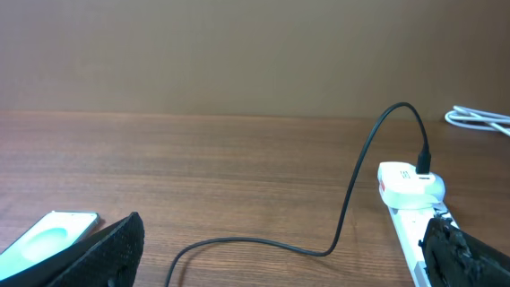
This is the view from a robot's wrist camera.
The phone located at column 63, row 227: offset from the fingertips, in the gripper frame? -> 0.257 meters left; 0.175 meters down; 0.180 meters forward
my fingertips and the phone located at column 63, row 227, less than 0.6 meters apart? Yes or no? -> yes
